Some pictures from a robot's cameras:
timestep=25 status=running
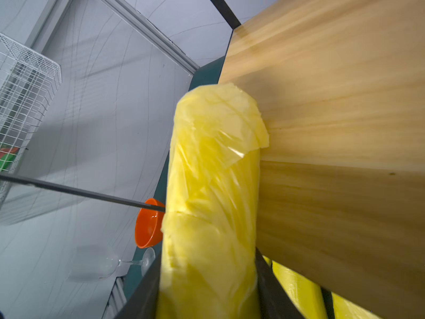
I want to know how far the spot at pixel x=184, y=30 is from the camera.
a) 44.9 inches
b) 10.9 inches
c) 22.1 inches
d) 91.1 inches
c
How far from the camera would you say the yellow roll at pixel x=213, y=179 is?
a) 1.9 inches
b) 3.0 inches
b
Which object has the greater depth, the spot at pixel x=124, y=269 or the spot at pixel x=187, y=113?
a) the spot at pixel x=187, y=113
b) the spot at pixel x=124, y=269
b
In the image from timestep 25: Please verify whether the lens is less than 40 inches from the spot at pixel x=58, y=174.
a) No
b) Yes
b
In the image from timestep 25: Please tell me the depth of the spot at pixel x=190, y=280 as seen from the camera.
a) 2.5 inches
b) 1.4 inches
a
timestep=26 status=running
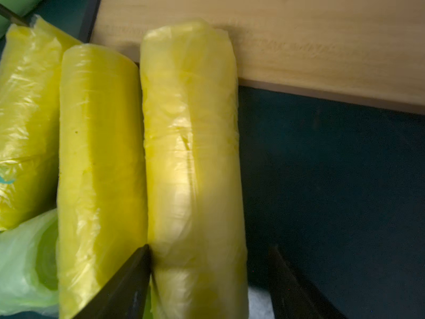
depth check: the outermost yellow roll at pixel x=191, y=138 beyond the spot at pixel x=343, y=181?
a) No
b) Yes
a
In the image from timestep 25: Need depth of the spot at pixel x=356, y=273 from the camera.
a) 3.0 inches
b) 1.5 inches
a
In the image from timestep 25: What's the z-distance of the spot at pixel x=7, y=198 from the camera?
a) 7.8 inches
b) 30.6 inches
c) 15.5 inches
c
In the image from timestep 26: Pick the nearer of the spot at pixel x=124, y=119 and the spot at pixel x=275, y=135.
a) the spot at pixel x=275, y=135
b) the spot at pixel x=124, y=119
b
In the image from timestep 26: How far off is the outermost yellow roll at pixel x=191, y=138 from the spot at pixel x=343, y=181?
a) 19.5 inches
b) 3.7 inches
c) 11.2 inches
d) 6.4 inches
b
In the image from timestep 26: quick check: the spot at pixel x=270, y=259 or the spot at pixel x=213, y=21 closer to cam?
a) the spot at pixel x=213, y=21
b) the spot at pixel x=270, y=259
b
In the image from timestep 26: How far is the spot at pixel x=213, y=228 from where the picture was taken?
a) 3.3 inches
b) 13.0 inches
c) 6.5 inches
a
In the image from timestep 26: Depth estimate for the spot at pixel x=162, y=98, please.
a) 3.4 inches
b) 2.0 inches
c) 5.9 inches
a
